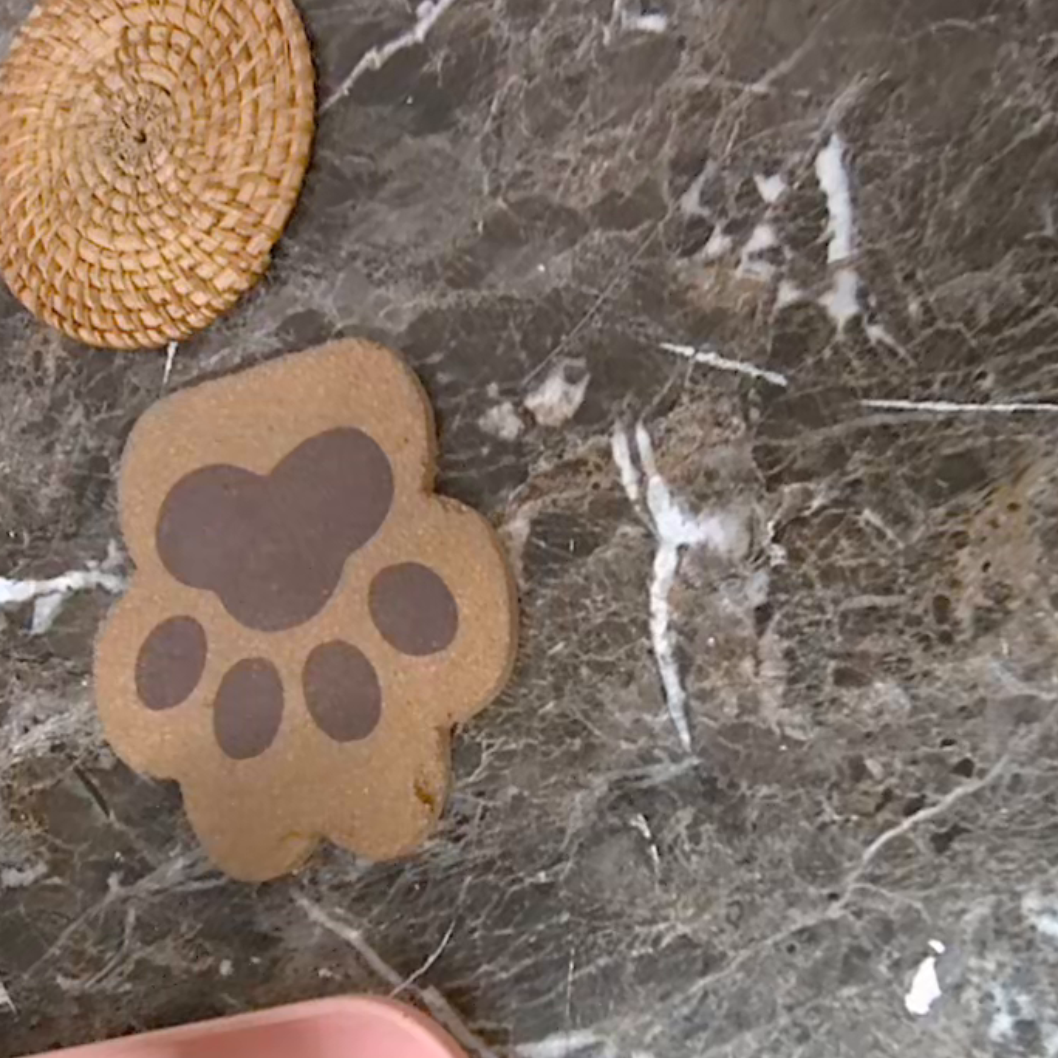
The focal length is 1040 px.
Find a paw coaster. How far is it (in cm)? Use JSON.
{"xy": [305, 642], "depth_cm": 25.8}
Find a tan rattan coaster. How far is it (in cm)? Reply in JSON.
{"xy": [150, 95], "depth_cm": 27.9}
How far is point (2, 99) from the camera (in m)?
0.295
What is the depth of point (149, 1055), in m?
0.268
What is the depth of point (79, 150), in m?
0.285
